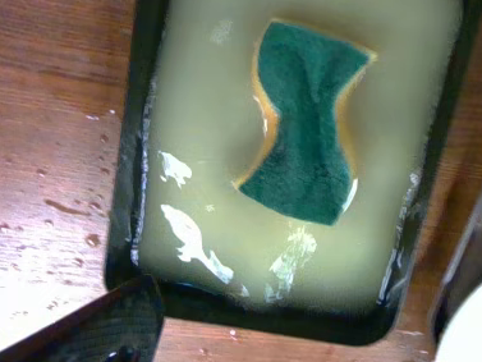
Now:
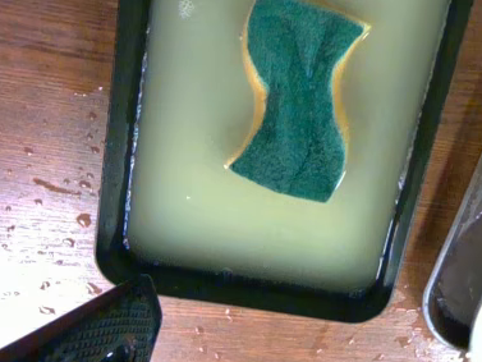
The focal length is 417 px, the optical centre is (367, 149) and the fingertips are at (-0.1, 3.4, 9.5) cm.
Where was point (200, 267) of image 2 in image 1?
[207, 288]
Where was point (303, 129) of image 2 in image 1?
[310, 153]
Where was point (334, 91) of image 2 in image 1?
[338, 117]
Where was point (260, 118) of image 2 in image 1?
[271, 141]
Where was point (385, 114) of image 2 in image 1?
[391, 139]
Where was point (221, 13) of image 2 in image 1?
[233, 40]
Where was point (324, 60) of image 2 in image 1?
[330, 87]
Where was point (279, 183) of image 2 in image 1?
[286, 206]
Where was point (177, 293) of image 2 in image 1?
[182, 315]
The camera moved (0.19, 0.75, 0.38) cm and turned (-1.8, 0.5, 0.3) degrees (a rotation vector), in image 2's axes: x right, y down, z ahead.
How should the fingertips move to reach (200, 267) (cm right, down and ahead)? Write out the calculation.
In image 1: (207, 288)
Lens distortion: small
Corrected for the turn = (207, 288) rotated by (1.8, -0.5, -0.3) degrees = (205, 275)
Shift in y = 275 - 267 = 8 px, too small to triangulate
Estimated depth ~ 30.4 cm
Right of the camera ~ -12.3 cm
Down from the camera ~ 8.7 cm
From the fingertips = (right, down, depth) - fingertips = (-12.3, 8.7, 30.4) - (-0.1, 3.4, 9.5) = (-12.2, 5.3, 20.9) cm
Would the fingertips close on that exact spot? no
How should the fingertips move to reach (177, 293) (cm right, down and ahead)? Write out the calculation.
In image 1: (182, 315)
Lens distortion: small
Corrected for the turn = (182, 315) rotated by (1.8, -0.5, -0.3) degrees = (181, 302)
Shift in y = 302 - 293 = 9 px, too small to triangulate
Estimated depth ~ 30.0 cm
Right of the camera ~ -13.9 cm
Down from the camera ~ 10.5 cm
From the fingertips = (right, down, depth) - fingertips = (-13.9, 10.5, 30.0) - (-0.1, 3.4, 9.5) = (-13.8, 7.1, 20.5) cm
Would the fingertips close on that exact spot? no
